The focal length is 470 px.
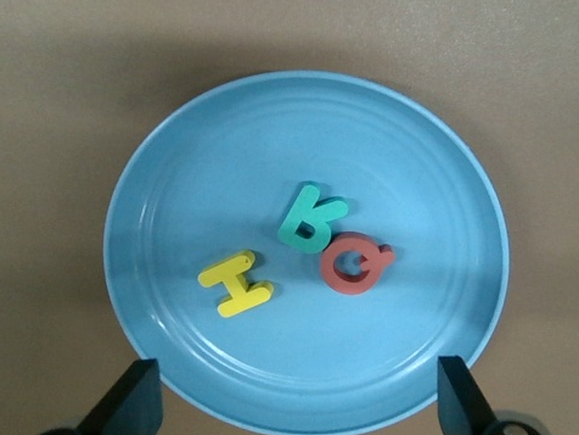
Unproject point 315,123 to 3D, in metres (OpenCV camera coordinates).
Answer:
(0.013, -0.045, 0.222)

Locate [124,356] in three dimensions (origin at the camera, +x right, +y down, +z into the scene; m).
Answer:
(-0.096, 0.081, 0.290)

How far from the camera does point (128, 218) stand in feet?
0.78

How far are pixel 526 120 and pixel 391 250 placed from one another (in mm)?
92

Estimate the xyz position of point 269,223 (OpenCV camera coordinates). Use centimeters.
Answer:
(-1.0, 0.3, 24.5)

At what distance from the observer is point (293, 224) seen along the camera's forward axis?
0.23 metres

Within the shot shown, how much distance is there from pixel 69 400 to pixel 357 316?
7.35 inches

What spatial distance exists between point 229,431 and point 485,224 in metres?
0.20

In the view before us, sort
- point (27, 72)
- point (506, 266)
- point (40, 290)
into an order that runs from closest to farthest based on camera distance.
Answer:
point (506, 266), point (27, 72), point (40, 290)

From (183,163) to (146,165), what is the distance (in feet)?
0.06

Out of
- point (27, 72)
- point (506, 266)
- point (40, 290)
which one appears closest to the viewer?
point (506, 266)

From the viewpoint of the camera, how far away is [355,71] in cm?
21.8

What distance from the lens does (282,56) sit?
220mm

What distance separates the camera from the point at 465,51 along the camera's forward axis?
0.684ft

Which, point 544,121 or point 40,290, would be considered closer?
point 544,121

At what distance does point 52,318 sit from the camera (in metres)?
0.29

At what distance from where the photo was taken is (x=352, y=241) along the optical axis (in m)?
0.24

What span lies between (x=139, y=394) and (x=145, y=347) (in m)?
0.12

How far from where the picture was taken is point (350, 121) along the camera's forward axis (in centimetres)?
21.9

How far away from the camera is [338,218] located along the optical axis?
238 mm

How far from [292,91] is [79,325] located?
0.610 feet

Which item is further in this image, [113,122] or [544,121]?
[113,122]

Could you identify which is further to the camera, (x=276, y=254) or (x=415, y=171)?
(x=276, y=254)
